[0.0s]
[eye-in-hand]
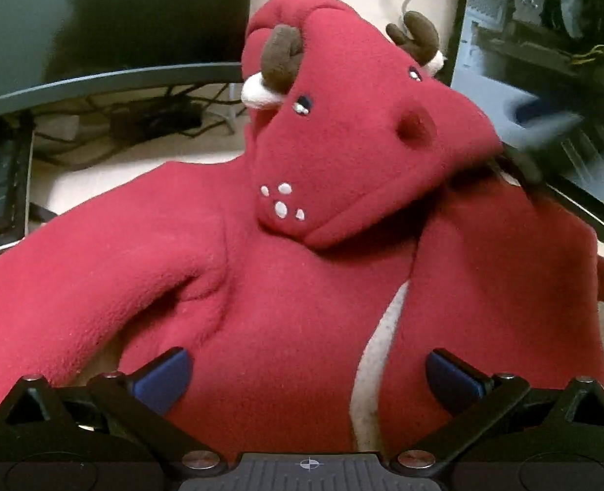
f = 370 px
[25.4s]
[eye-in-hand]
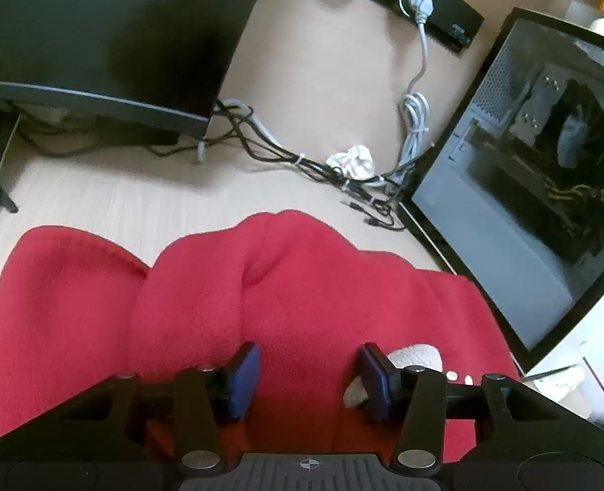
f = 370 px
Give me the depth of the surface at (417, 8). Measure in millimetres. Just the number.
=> 380
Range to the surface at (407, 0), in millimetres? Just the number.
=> 391
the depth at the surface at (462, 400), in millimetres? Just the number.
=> 87
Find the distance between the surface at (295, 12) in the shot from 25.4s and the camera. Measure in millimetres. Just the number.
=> 389
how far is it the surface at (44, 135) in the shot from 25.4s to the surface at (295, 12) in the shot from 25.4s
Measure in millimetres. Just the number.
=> 326
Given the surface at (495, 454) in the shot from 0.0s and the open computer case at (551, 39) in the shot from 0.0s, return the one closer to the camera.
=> surface at (495, 454) in the shot from 0.0s
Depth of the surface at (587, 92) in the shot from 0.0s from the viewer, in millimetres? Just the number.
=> 288
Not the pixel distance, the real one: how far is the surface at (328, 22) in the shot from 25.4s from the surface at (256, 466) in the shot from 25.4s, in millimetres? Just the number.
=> 478
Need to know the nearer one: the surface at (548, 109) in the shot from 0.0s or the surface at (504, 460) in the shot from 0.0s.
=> surface at (504, 460) in the shot from 0.0s
